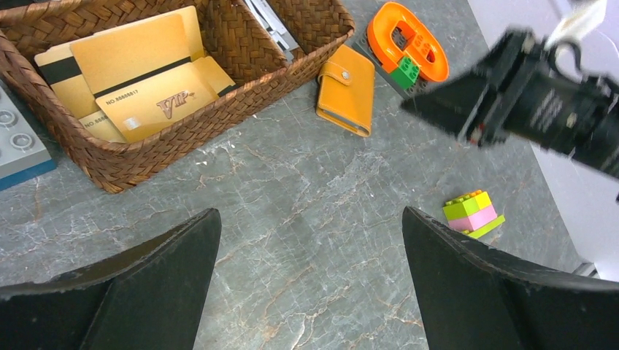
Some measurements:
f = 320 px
Moving sideways at a steady speed, the small green brick seen at (405, 74) would exit the picture slowest by heading which way, right or left?
Left.

Suppose you stand behind the camera facing the same way. Which shoulder, left or right, is the small green brick seen at (405, 74) farther from?
Left.

